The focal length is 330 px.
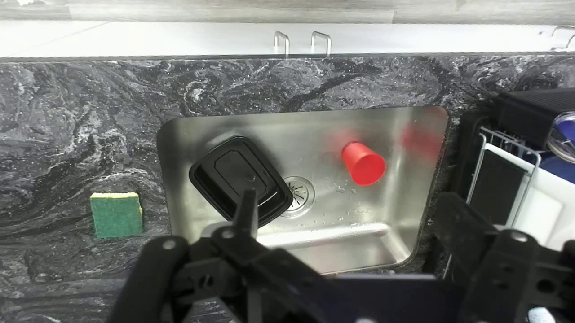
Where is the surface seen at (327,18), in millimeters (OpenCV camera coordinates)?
(71, -259, 588)

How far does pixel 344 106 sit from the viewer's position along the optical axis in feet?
1.780

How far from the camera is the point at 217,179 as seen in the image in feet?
2.326

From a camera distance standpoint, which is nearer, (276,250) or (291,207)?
(276,250)

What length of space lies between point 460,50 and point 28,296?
883mm

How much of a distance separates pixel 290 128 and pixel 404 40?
271 millimetres

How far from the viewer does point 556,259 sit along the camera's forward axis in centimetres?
11.2

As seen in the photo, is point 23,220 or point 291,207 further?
point 291,207

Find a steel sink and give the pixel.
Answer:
(315, 139)

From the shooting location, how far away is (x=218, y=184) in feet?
2.336

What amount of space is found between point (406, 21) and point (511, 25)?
0.239 metres

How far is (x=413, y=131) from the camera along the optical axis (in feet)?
2.336

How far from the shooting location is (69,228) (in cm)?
55.1

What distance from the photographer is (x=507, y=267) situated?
0.092 meters

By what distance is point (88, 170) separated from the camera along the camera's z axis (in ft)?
1.677

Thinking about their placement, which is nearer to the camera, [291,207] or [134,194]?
[134,194]

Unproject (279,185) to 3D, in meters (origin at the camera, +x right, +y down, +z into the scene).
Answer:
(-0.016, 0.048, 0.697)

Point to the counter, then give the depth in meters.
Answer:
[90, 125], 0.479 meters

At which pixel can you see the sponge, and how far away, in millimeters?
(118,216), 545 millimeters

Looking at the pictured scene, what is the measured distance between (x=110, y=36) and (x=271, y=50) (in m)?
0.235

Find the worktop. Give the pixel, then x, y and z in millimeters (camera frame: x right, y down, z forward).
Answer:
(50, 125), at (-337, -53, 469)
